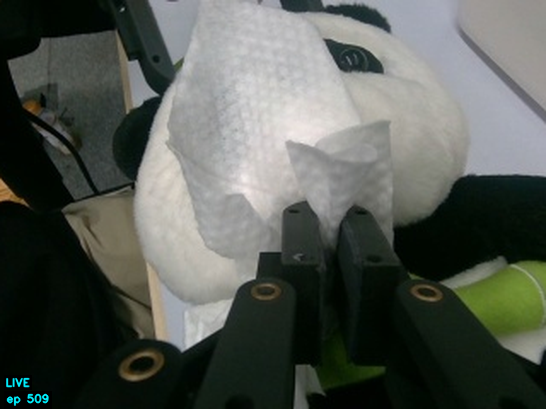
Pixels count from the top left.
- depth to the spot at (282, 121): 0.114 metres
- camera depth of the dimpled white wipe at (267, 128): 0.114 metres
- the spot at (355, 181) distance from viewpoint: 0.095 metres
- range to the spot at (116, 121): 1.253 metres
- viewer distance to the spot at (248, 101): 0.119 metres
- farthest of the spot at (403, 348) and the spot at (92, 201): The spot at (92, 201)
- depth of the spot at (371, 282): 0.073 metres
